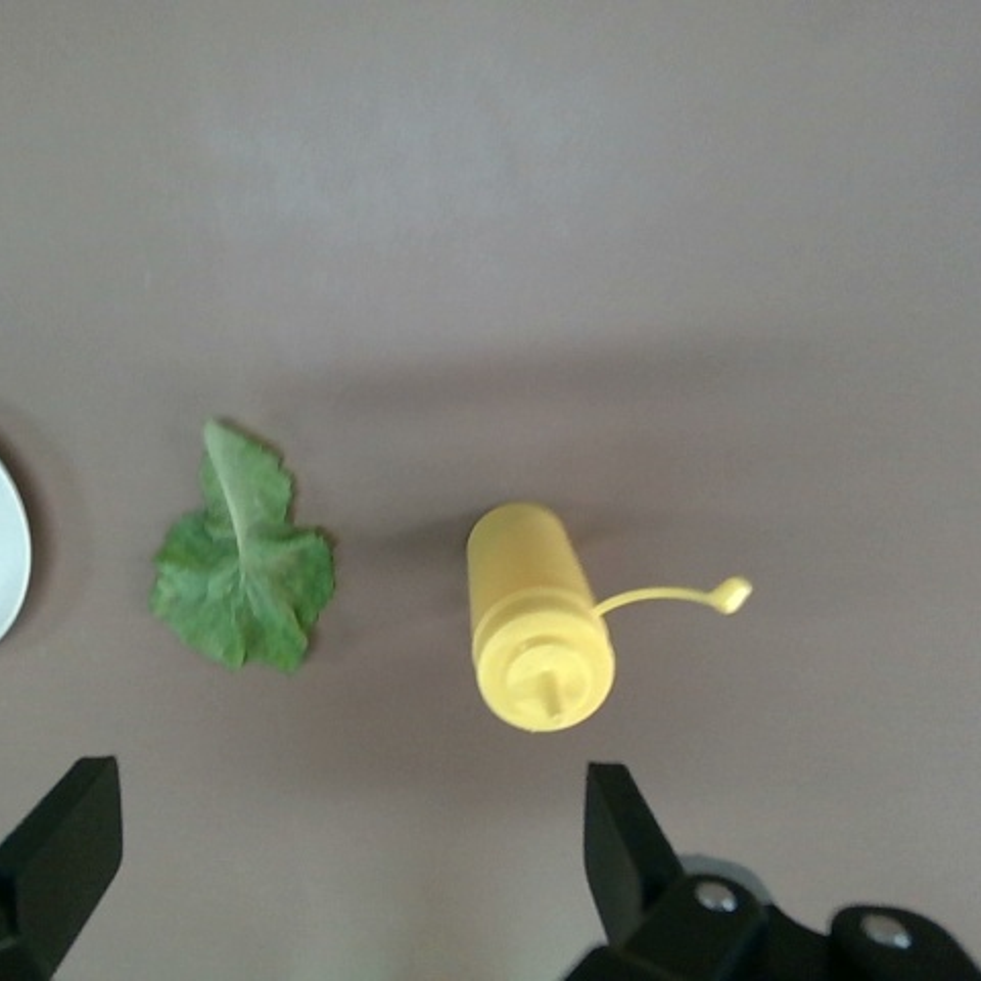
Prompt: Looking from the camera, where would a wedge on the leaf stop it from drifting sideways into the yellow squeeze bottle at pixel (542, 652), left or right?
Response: Right

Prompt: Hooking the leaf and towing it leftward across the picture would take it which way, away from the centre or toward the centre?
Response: Away from the centre

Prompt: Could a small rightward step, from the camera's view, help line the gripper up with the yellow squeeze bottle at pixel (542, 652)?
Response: Yes

